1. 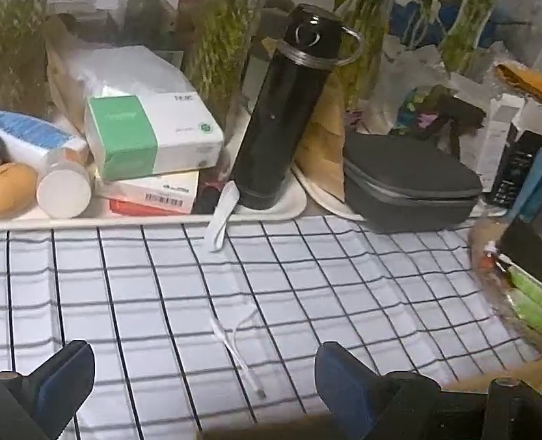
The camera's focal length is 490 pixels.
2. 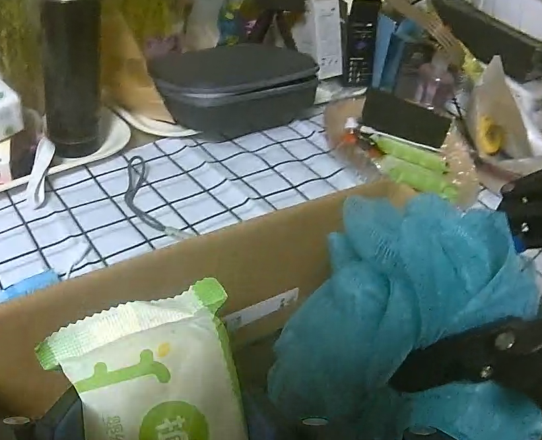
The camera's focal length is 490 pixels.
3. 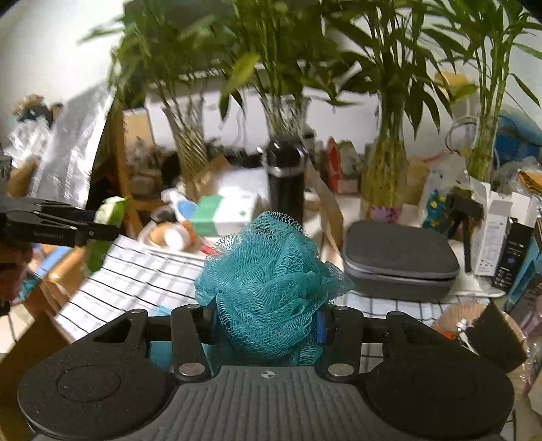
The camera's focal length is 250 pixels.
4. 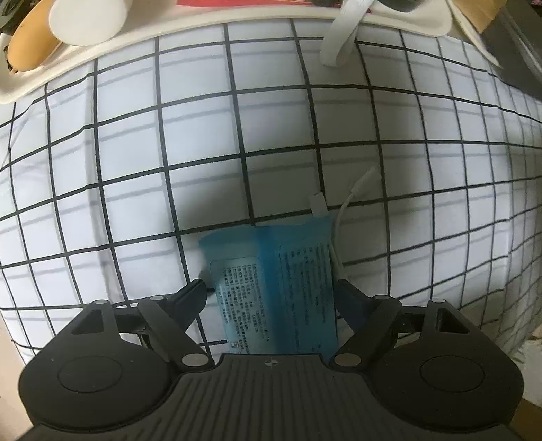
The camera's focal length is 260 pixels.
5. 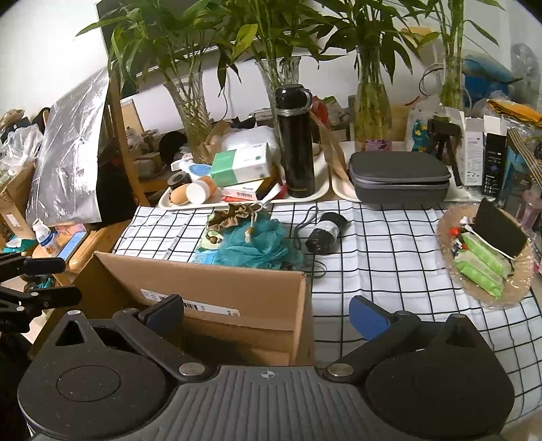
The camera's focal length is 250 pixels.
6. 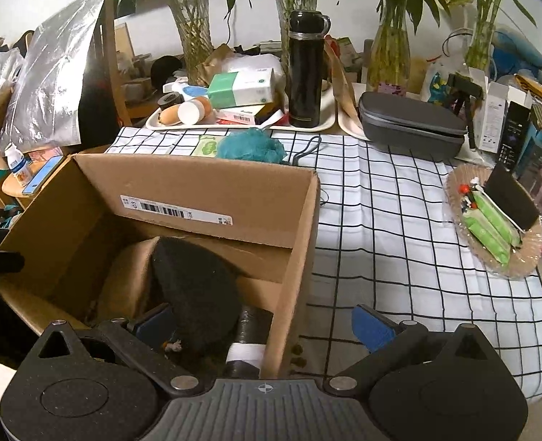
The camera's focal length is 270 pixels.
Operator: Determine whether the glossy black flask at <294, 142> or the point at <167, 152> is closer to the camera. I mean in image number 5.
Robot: the glossy black flask at <294, 142>
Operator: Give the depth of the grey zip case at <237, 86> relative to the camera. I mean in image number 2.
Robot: 0.563 m
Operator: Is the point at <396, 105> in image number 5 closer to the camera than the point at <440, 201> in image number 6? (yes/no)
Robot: no
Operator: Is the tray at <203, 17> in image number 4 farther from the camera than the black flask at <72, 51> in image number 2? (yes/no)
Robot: no
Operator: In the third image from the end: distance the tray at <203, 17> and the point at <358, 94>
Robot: 0.116 m
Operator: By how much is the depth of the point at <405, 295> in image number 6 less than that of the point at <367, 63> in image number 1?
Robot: 0.427 m
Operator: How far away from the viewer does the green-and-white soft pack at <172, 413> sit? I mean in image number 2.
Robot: 0.131 m
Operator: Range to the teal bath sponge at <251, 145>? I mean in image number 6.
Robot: 0.333 m
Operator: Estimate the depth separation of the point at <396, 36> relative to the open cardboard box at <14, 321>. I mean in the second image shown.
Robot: 0.546 m
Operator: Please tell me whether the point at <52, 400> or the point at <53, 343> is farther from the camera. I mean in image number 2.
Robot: the point at <52, 400>
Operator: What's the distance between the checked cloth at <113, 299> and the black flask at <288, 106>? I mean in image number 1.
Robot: 0.269 m
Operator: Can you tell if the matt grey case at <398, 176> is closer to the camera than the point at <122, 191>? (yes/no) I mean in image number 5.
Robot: yes
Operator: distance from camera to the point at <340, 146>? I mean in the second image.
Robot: 0.623 m
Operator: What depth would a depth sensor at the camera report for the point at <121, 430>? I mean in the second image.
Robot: 0.127 m
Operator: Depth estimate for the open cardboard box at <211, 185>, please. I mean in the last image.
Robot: 0.211 m
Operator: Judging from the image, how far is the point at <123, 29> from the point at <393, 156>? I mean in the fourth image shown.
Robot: 0.207 m
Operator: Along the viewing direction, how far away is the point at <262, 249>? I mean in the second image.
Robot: 0.239 m
